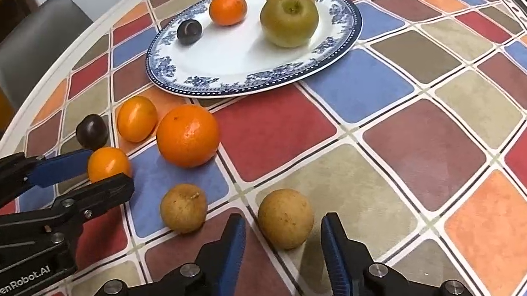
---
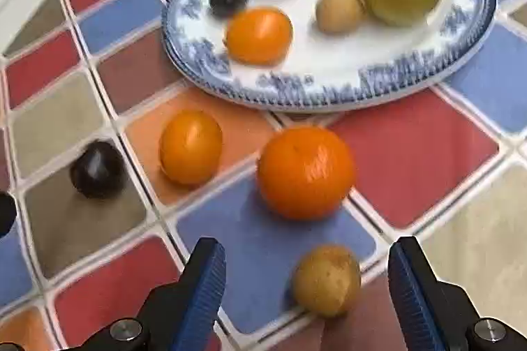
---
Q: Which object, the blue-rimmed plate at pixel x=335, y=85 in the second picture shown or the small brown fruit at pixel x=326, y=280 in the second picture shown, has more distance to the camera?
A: The blue-rimmed plate.
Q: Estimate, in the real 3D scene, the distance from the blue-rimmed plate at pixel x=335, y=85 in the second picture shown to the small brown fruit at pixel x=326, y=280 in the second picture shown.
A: 10.1 centimeters.
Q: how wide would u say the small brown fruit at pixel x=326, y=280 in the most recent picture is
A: 2.4 centimeters.
